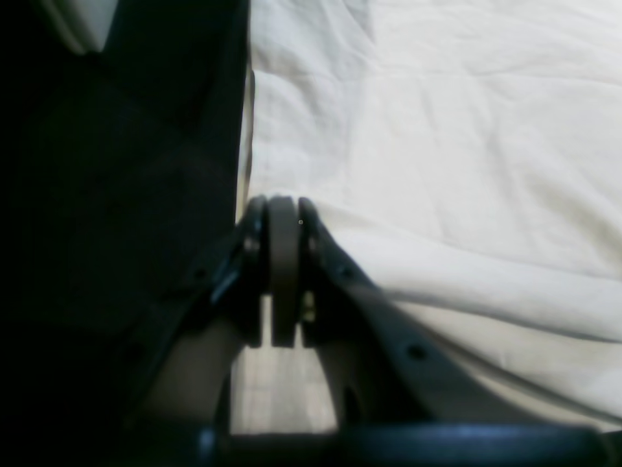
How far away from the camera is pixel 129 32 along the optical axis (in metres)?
0.226

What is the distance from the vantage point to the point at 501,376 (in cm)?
19.2

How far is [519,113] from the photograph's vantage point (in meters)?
0.235

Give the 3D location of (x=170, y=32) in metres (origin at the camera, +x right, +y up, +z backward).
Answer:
(-0.094, 0.134, -0.228)

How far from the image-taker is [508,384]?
0.620ft

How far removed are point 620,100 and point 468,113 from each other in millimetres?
101

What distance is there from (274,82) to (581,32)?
0.689 ft

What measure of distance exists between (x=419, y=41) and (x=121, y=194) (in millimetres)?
214

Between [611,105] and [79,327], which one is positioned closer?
[79,327]

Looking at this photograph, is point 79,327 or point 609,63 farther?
point 609,63

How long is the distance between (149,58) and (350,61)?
13.1cm

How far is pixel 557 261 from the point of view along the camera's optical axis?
0.215 meters

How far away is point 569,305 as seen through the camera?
0.670ft

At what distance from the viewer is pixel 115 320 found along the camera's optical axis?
18.3 cm

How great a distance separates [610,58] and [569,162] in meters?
0.086

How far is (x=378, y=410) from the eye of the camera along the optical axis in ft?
0.223

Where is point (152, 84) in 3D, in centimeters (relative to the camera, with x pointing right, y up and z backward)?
(-10.2, 9.6, -21.8)

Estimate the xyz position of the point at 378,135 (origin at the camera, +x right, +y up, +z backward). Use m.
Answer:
(0.041, 0.060, -0.222)

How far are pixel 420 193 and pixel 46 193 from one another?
0.222 meters

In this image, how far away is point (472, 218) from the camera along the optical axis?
0.216 metres
